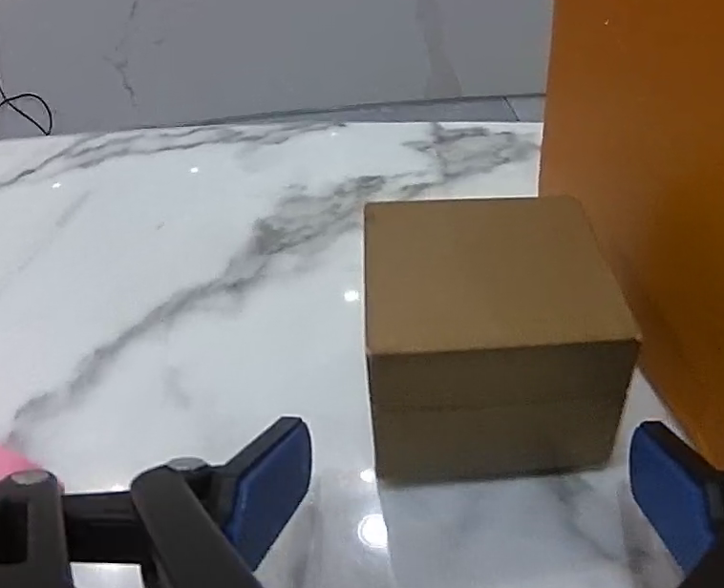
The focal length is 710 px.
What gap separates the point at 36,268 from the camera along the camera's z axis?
9.54 inches

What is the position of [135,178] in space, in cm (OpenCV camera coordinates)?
(-9.6, -4.7, 28.8)

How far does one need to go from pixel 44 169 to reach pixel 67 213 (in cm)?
4.9

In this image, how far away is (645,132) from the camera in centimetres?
16.1

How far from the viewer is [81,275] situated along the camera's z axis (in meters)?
0.237

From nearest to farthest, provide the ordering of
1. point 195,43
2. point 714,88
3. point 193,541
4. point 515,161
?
point 193,541 < point 714,88 < point 515,161 < point 195,43

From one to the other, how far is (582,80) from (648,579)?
0.445 ft

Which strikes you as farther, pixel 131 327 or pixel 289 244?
pixel 289 244

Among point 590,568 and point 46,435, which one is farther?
point 46,435

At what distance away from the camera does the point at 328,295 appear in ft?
0.721

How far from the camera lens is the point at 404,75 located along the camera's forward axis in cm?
119.3

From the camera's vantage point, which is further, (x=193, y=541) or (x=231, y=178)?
(x=231, y=178)

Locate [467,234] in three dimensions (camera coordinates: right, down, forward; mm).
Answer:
(24, -14, 164)

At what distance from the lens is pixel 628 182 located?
0.176m

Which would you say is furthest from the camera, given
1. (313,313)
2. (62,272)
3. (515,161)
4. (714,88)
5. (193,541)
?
(515,161)

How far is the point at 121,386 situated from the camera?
19.5 centimetres

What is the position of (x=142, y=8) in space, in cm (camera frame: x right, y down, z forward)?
(-37.6, -46.2, 108.1)

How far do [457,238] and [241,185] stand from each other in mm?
135

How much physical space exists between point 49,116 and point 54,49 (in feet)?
0.425

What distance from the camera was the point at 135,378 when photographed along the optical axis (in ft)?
0.646

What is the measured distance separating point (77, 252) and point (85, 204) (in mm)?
35

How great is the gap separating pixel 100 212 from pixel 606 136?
19.1cm

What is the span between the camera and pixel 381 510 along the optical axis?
0.520ft
